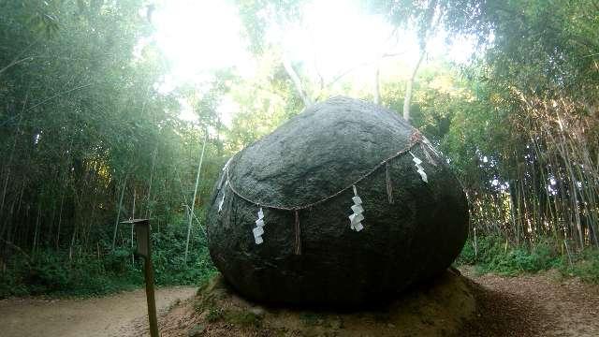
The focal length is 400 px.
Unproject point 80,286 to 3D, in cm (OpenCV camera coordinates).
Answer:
(-358, 194, 662)

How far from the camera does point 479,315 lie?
3.71m

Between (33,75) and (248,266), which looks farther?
(33,75)

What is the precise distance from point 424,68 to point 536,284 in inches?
361

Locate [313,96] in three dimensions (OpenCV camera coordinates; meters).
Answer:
(0.42, -2.21, 12.46)

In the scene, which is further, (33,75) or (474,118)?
(474,118)

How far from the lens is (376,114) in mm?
4016

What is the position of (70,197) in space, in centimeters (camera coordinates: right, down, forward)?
(-396, 49, 698)

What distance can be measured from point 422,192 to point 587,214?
133 inches

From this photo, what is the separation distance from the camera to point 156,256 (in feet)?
27.7

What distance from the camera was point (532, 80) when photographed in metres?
5.21

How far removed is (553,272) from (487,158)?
257 cm

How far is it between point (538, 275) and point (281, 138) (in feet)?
14.5

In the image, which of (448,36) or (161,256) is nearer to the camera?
(448,36)

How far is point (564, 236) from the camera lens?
5.85 m

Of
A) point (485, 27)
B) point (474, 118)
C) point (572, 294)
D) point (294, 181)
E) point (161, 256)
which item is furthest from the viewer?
point (161, 256)

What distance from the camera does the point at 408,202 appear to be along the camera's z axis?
325 cm

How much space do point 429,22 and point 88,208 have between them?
656 centimetres

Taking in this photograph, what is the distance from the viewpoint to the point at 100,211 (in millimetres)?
7660

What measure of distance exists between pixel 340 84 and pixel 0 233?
10.4 meters

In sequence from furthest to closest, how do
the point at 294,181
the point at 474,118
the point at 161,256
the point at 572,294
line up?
the point at 161,256
the point at 474,118
the point at 572,294
the point at 294,181

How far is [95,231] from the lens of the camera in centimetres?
754

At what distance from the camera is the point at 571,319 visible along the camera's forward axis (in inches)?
151
